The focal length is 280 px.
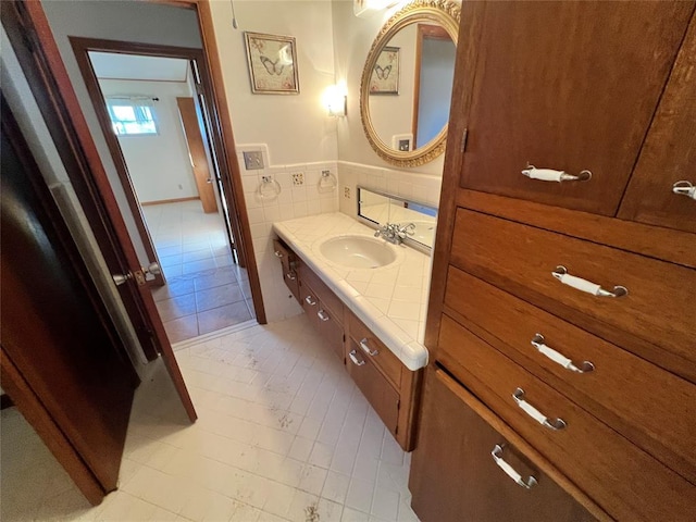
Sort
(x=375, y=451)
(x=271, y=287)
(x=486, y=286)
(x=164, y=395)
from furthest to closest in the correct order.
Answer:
(x=271, y=287), (x=164, y=395), (x=375, y=451), (x=486, y=286)

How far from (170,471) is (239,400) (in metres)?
0.41

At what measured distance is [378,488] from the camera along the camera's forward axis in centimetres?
119

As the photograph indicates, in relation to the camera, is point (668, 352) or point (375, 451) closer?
point (668, 352)

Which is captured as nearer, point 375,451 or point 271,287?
point 375,451

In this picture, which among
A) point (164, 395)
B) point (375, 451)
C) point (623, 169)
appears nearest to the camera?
point (623, 169)

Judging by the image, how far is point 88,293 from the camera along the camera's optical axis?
4.68ft

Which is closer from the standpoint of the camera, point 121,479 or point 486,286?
point 486,286

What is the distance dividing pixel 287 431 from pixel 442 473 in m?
0.84

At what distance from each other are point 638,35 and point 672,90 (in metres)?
0.07

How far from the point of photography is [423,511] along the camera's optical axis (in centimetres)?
103

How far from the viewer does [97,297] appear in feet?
4.90

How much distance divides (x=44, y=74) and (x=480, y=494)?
5.83 feet

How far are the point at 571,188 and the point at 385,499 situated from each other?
1.32 metres

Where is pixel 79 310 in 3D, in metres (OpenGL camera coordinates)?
(-1.26, -0.23, -1.34)

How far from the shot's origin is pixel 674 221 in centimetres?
34

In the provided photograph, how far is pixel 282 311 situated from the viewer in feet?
7.34

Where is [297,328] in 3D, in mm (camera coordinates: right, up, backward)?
(-383, -514, -2152)

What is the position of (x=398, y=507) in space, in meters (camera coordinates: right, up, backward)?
(0.20, -0.98, -1.13)

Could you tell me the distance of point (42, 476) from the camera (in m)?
1.29

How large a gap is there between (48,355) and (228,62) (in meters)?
1.53

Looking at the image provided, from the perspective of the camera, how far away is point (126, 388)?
1.62 metres

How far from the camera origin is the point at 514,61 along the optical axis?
44cm
